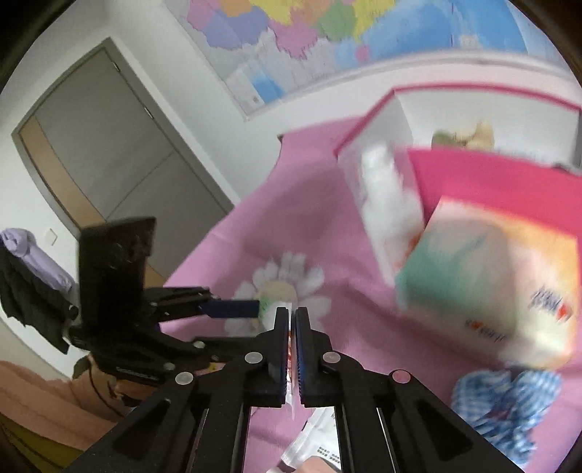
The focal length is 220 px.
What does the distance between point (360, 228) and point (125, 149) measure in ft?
4.508

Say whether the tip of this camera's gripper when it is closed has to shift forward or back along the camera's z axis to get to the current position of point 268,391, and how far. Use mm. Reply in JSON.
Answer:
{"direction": "back", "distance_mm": 65}

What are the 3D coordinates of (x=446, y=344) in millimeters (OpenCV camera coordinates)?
(105, 60, 118)

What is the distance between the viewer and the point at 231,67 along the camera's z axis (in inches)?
17.84

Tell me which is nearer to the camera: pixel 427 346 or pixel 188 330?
pixel 427 346

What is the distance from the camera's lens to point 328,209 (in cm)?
29.5

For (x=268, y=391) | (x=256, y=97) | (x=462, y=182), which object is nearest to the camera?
(x=268, y=391)

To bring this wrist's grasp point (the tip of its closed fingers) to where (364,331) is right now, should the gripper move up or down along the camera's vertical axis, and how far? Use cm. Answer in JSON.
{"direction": "down", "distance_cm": 2.2}

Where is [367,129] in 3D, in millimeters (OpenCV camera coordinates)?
(82, -138, 208)

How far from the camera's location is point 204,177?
126.0 cm

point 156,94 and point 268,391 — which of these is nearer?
point 268,391

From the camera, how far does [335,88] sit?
0.343 meters

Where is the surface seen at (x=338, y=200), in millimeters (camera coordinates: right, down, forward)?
(63, -77, 299)

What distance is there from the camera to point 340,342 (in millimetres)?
164

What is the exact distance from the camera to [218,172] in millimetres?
1299

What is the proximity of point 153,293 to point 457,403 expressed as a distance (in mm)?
252

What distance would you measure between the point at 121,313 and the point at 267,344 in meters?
0.129

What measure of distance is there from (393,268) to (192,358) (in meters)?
0.153

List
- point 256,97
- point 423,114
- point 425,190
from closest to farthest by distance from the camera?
point 425,190, point 423,114, point 256,97

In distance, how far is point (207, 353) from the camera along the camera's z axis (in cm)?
12.8

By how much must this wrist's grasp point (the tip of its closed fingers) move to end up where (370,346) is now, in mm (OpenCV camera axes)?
(57, 31, 20)

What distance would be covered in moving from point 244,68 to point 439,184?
59.2cm

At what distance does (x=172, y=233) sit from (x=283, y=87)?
110.4 cm

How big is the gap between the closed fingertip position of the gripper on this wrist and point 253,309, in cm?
7.9

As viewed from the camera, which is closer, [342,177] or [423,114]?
[423,114]

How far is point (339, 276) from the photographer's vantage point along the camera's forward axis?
0.210 m

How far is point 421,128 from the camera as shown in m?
0.250
